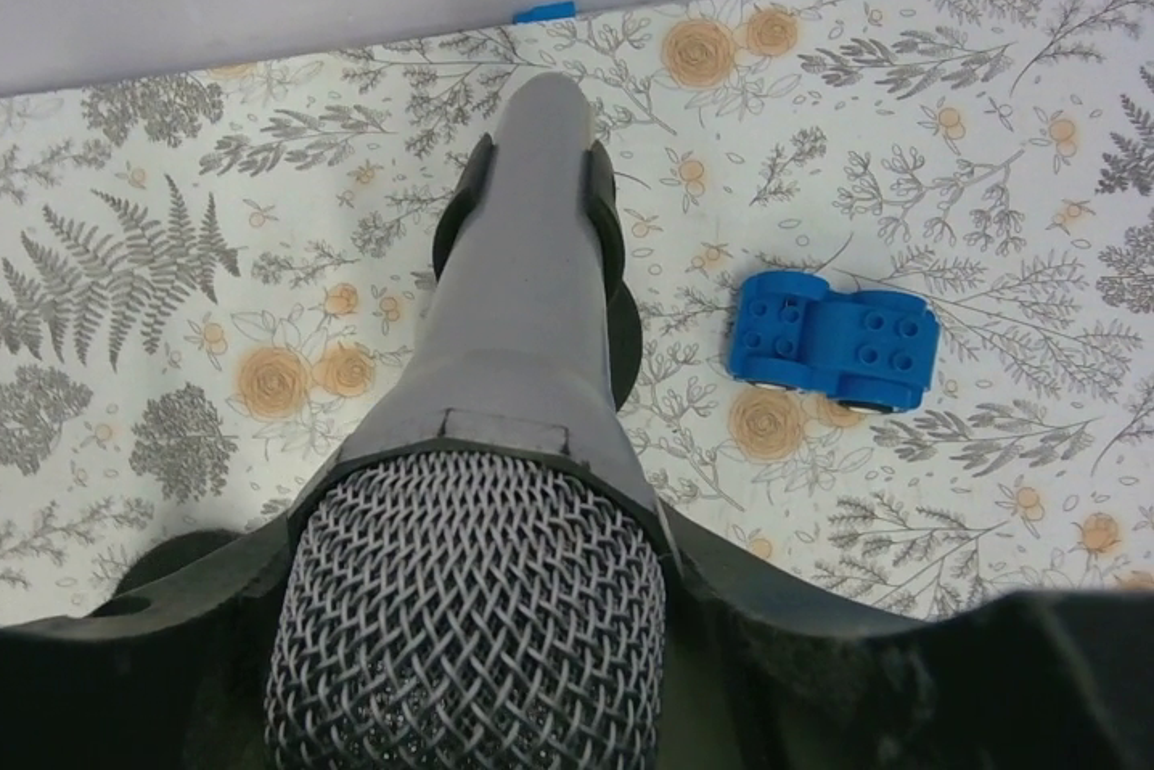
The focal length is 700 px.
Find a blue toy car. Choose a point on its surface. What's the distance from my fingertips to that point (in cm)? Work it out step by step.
Where the fingertips would meet: at (481, 477), depth: about 14.9 cm
Blue toy car: at (846, 344), depth: about 32.7 cm
Ahead = object depth - fingertip depth = 32.7 - 14.9 = 17.8 cm
Right of the fingertips: about 17.1 cm
Down from the fingertips: about -4.1 cm
Distance = sqrt(ahead^2 + right^2 + down^2) = sqrt(17.8^2 + 17.1^2 + (-4.1)^2) = 25.0 cm
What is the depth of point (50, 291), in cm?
38.4
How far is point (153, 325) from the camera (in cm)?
38.0
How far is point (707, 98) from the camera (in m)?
0.37
